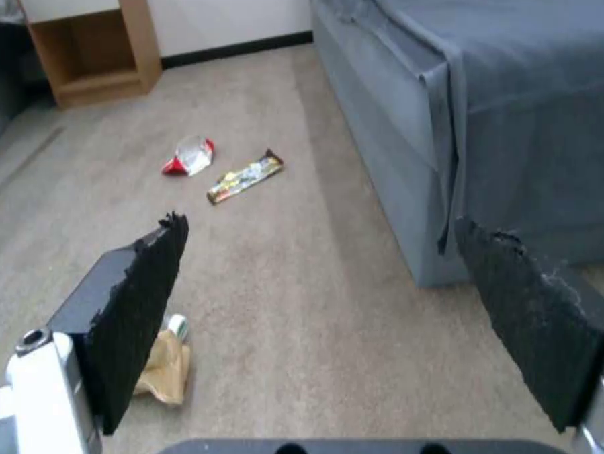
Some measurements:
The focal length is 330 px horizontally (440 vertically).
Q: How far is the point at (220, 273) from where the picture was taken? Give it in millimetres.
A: ~643 millimetres.
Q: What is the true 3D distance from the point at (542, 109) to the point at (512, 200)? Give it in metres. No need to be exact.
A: ~0.09 metres.
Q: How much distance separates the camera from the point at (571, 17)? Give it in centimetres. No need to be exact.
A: ~40 centimetres.
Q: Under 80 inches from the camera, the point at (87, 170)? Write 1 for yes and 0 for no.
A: 1
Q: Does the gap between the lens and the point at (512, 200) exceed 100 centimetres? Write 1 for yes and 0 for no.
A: 0
